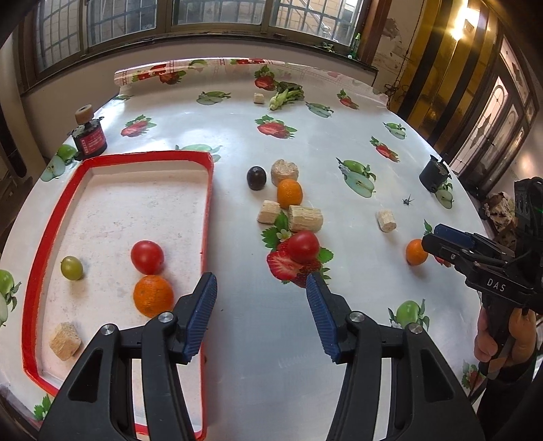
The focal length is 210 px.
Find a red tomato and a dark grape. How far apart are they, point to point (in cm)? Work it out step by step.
Red tomato: at (147, 257), depth ≈ 16.3 cm
Dark grape: at (256, 177), depth ≈ 25.0 cm
Offset in the image plane ≈ 12.8 cm
Depth offset = 25.0 - 16.3 = 8.7 cm
Total distance = sqrt(offset in the image plane^2 + depth offset^2) = sqrt(12.8^2 + 8.7^2) = 15.5 cm
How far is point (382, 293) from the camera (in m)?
0.203
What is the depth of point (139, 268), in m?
0.162
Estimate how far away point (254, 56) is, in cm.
95.8
